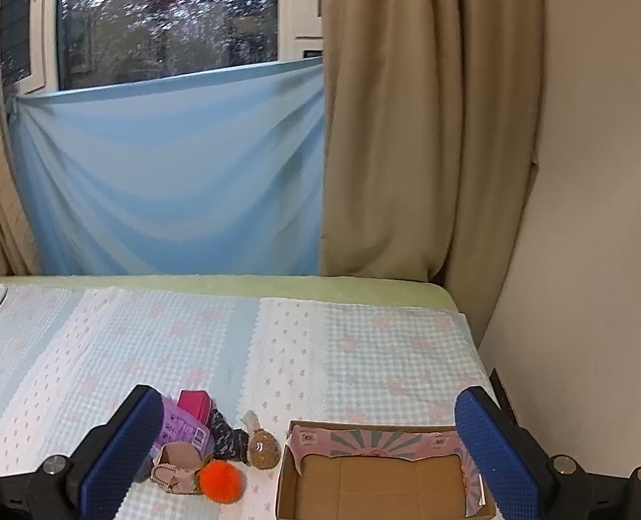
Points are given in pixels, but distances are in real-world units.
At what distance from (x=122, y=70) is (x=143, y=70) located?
0.283 feet

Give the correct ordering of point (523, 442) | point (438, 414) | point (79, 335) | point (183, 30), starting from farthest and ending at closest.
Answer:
point (183, 30) → point (79, 335) → point (438, 414) → point (523, 442)

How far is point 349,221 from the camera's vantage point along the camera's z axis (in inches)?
37.33

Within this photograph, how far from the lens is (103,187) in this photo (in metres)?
1.075

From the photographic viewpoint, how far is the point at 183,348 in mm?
756

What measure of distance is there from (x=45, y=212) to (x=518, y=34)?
173.4cm

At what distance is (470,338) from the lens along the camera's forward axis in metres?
0.807

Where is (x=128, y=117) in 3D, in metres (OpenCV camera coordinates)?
(-0.635, -0.496, 0.967)

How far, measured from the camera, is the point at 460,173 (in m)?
0.857

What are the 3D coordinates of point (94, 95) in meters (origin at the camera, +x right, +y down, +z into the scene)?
(-0.765, -0.594, 0.915)

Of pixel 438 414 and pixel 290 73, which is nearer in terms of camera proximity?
pixel 438 414

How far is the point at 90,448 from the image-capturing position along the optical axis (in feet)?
0.207

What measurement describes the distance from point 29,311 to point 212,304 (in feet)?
2.190

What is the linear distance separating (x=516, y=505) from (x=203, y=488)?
0.548m

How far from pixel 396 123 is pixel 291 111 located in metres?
0.361

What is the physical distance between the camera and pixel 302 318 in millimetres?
856

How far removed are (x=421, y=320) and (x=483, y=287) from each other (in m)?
0.264

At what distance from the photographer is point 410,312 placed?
0.877 meters

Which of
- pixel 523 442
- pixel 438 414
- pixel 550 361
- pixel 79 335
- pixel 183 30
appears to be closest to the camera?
pixel 523 442

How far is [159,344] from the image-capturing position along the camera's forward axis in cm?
76.5

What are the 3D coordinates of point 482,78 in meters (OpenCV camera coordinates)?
(0.406, -0.463, 0.717)

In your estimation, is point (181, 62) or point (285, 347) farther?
point (181, 62)
